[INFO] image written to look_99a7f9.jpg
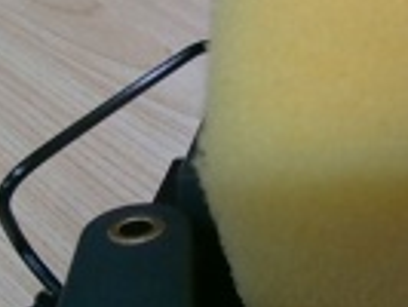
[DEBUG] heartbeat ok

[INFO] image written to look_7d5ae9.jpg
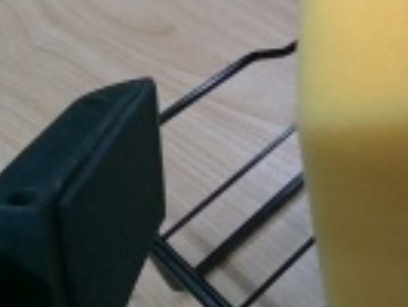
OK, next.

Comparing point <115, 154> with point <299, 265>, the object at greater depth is point <299, 265>.
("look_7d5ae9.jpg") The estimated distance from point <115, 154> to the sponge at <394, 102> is 3.6 centimeters.
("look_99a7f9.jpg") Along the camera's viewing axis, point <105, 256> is 7.5 centimeters out.
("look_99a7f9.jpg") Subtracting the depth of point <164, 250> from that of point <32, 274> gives 13.0 centimeters.
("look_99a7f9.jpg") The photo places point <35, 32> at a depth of 26.1 centimeters.
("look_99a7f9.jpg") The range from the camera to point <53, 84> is 24.4 centimeters.
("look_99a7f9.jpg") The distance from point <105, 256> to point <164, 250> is 0.6 centimeters.
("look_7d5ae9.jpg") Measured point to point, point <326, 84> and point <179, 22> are 23.7 centimeters apart.
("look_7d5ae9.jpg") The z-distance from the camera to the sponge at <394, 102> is 8.6 centimeters.
